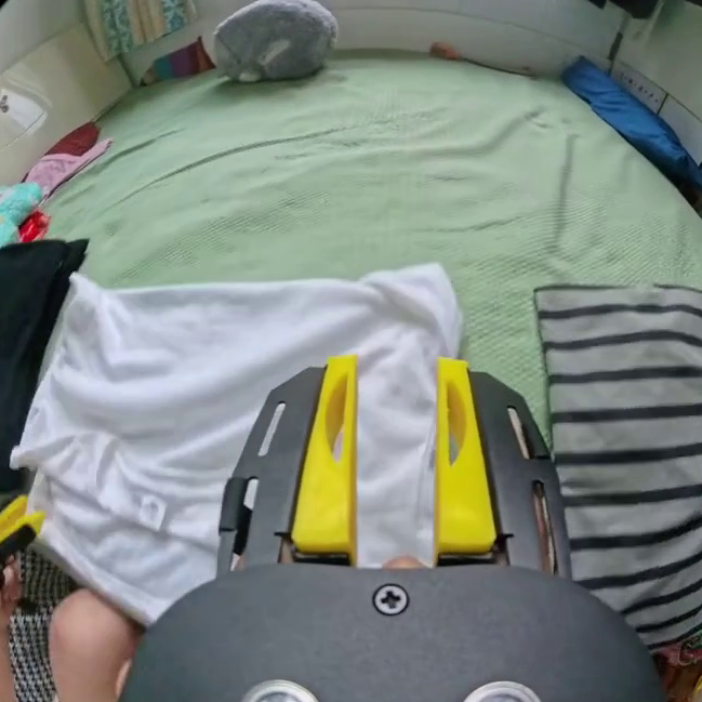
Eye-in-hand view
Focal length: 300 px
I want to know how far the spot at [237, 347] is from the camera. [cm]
29

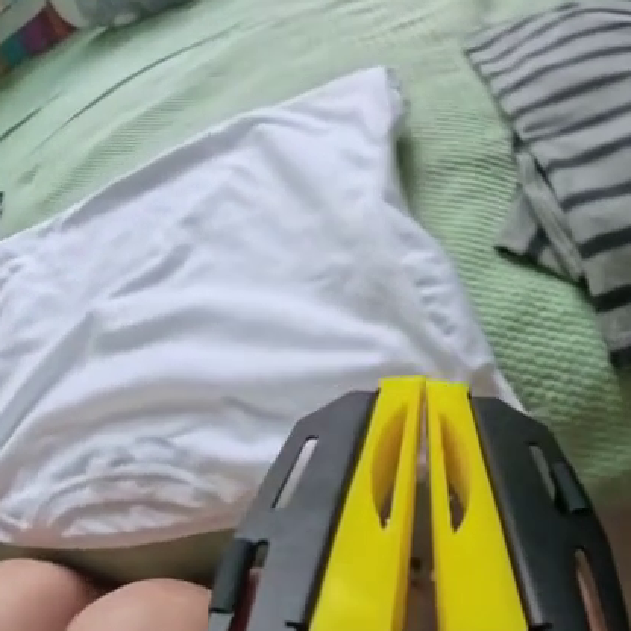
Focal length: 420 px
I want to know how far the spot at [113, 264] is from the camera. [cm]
40

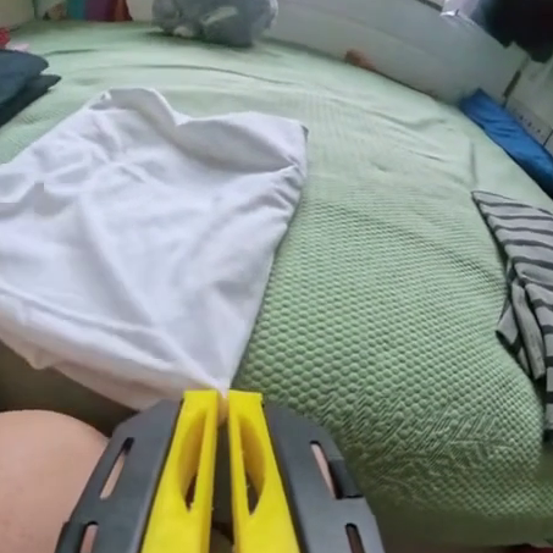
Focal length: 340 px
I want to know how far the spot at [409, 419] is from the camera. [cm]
22

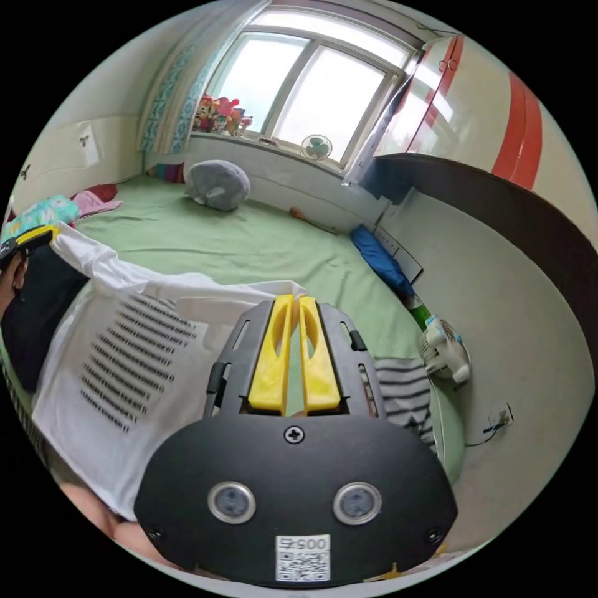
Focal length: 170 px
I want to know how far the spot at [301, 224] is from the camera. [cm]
113

